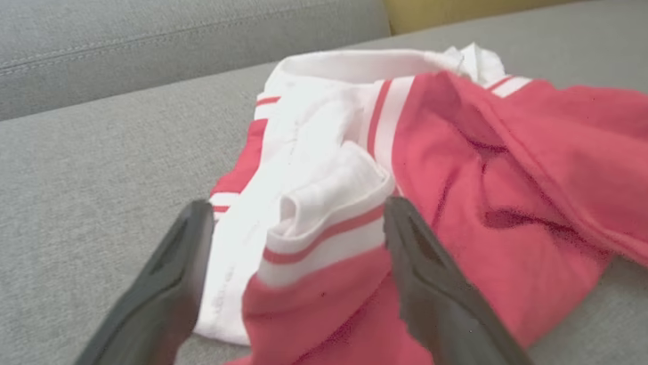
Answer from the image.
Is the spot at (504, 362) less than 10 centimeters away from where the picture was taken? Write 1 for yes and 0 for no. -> 1
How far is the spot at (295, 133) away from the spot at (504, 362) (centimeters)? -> roughly 14.1 centimeters
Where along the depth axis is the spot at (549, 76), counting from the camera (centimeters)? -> roughly 29.9 centimeters
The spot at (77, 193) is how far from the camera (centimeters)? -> roughly 19.2 centimeters
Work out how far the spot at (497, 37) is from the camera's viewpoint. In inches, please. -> roughly 13.9 inches
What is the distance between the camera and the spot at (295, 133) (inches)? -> roughly 7.6 inches
